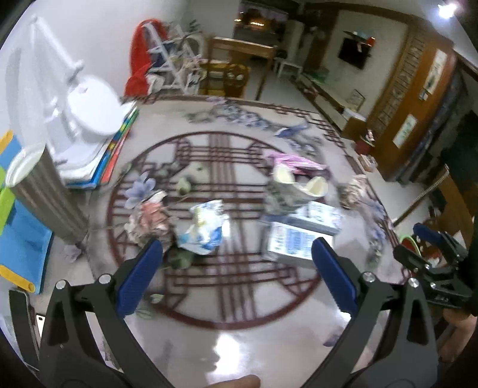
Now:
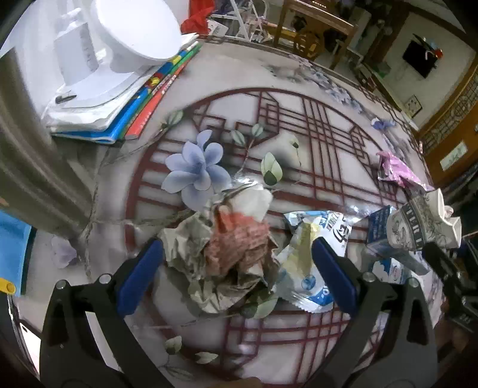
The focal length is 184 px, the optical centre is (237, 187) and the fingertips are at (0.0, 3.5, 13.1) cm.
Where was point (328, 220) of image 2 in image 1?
[210, 204]
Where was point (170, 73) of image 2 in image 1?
[120, 137]
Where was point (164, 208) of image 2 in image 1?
[127, 216]
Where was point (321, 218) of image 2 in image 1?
[205, 204]
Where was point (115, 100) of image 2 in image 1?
[92, 162]
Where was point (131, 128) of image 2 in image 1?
[103, 178]
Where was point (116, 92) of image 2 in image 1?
[92, 156]
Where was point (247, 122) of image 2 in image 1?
[169, 162]
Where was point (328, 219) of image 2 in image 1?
[210, 204]
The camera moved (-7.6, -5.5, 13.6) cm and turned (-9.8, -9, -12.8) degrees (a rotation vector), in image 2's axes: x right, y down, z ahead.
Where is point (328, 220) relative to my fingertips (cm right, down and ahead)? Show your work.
In image 1: (210, 204)
Lens distortion: too large to triangulate
Depth by eye ≈ 14.2 cm
Right of the camera ≈ 7.8 cm
Down from the camera ≈ 2.8 cm
Offset = (right, down, depth) − fingertips = (7.8, 2.8, 14.2) − (0.0, 3.5, 13.1) = (7.8, -0.7, 1.1) cm
Between the fingers? no
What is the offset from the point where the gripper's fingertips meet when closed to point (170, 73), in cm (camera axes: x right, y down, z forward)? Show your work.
In image 1: (120, 137)
Lens distortion: too large to triangulate
Depth by eye ≈ 23.2 cm
Right of the camera ≈ -10.5 cm
Down from the camera ≈ -17.8 cm
Offset = (right, down, depth) − fingertips = (-10.5, -17.8, 23.2) − (0.0, 3.5, 13.1) = (-10.5, -21.3, 10.1) cm
Between the fingers? no
